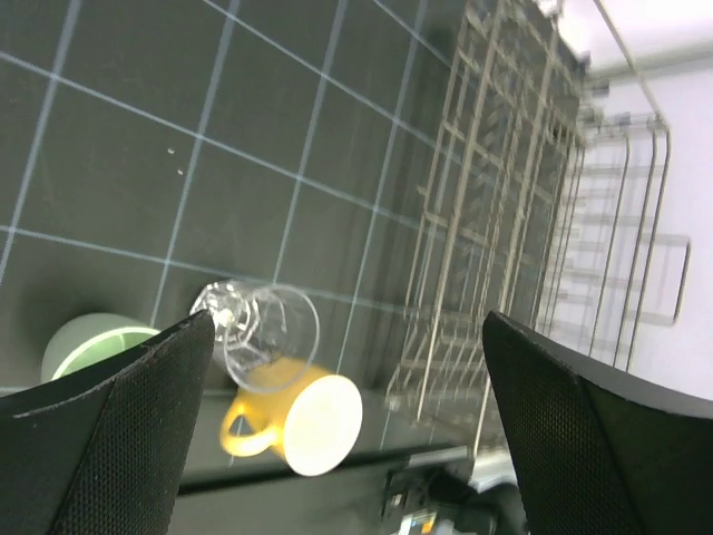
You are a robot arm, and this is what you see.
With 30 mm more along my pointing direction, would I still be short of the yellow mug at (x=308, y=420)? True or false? true
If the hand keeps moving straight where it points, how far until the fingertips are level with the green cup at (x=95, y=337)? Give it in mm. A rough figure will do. 44 mm
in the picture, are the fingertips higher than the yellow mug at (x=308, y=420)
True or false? true
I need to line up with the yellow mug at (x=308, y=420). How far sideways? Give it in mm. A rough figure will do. 35 mm left
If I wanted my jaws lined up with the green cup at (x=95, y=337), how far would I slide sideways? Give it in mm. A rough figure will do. 140 mm left
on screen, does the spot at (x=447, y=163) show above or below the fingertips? above
